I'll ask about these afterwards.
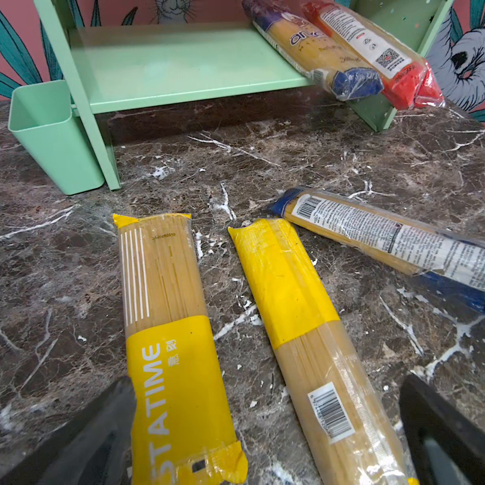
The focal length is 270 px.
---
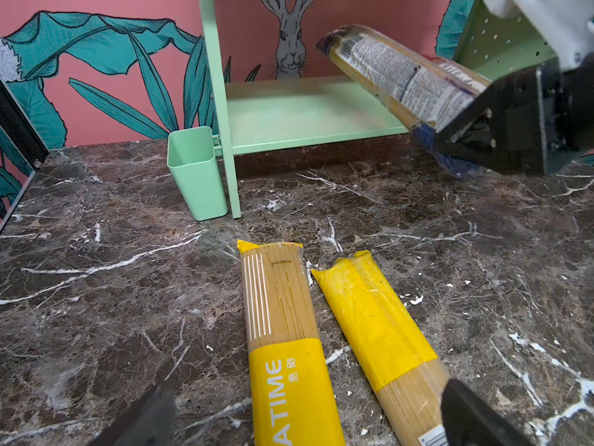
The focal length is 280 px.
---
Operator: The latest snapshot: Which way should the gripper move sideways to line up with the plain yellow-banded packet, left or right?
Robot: right
